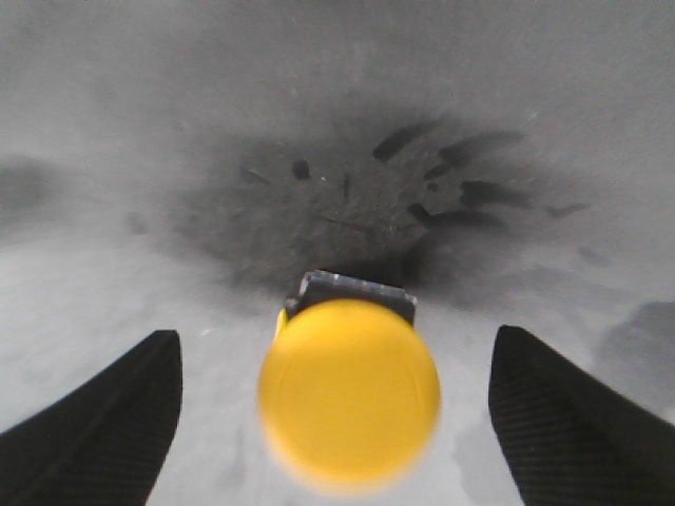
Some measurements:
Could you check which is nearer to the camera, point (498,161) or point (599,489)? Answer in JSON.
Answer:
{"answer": "point (599,489)"}
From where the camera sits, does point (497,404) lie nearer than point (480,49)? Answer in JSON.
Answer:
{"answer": true}
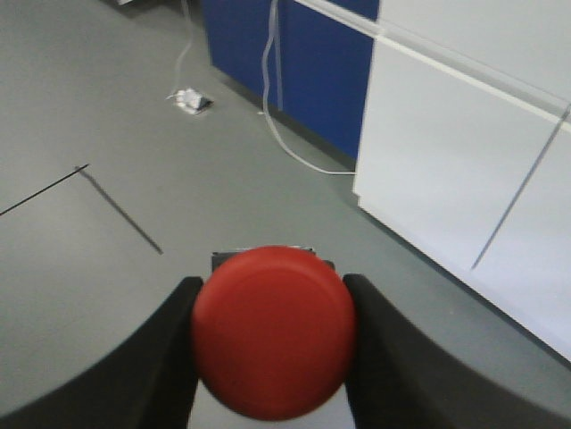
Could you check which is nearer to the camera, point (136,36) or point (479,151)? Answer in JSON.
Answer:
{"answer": "point (479,151)"}
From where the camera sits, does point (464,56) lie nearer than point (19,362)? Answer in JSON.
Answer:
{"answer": true}
